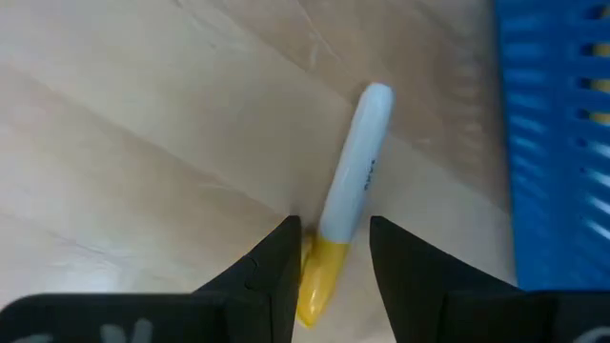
In three-dimensional space, how far apart are the white barrel @ (x=341, y=211) and the yellow-capped marker @ (x=325, y=253)?
A. 2.8 cm B. 1.7 cm

B

Is the yellow-capped marker @ (x=325, y=253) more than 3 cm wide, edge to edge?
A. Yes B. No

B

How broad is the white barrel @ (x=341, y=211) (cm)?

1.1 cm

The yellow-capped marker @ (x=325, y=253) — real length?
A. 16.8 cm B. 9.2 cm C. 30.6 cm

B

How far is the yellow-capped marker @ (x=325, y=253) from me, looking through this camera?
A. 11.0 cm B. 2.3 cm C. 5.1 cm

A

